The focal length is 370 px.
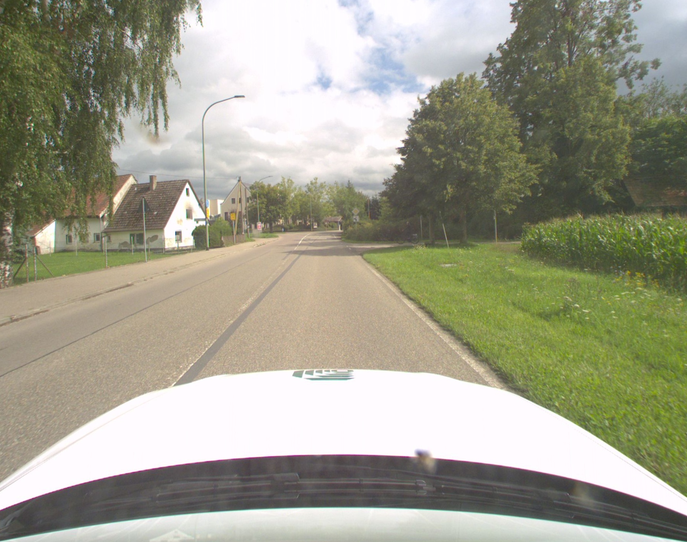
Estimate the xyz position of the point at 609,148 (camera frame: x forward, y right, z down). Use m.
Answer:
(24.78, 17.16, -7.96)

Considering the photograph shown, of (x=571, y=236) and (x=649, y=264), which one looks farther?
(x=571, y=236)

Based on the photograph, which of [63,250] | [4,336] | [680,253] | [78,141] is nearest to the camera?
[4,336]

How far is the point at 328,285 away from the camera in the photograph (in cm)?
1009

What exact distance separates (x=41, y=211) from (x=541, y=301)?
1292 cm

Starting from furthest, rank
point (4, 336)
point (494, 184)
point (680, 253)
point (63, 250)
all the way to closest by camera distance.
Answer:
point (63, 250) → point (494, 184) → point (680, 253) → point (4, 336)

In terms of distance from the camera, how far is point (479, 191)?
70.5ft

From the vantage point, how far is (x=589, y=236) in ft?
42.2

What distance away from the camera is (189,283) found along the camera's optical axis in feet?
35.3

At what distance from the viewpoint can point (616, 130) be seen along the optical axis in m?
24.3

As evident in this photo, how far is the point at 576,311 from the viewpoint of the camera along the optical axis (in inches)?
240

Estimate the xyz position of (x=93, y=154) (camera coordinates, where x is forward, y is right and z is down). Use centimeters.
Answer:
(1239, -894, -409)

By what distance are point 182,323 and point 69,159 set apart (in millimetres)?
10131

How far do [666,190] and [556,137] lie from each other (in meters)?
8.35

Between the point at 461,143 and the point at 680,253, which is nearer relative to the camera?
the point at 680,253

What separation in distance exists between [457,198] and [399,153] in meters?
4.46

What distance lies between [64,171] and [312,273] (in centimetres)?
893

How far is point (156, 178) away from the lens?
3890 cm

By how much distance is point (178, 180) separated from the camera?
38.7 meters

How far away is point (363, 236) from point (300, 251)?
44.9 ft

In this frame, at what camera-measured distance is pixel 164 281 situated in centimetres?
1126

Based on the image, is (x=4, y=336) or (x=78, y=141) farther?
(x=78, y=141)

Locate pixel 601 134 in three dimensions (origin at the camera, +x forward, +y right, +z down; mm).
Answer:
(24439, 16526, -8775)
